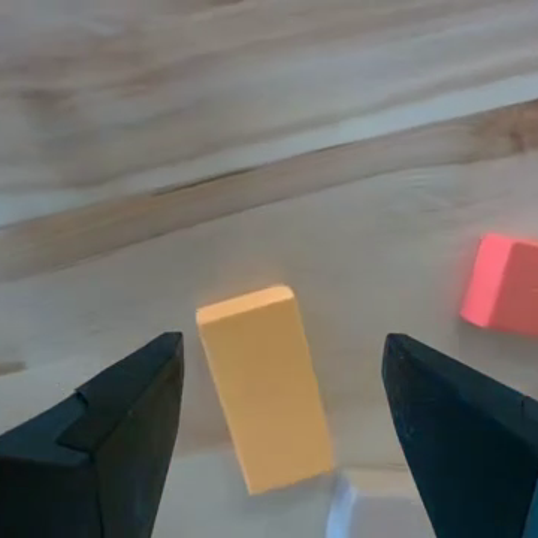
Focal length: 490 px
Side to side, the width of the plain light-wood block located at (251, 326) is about 2.9 cm.
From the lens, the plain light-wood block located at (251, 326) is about 14.3 cm away.
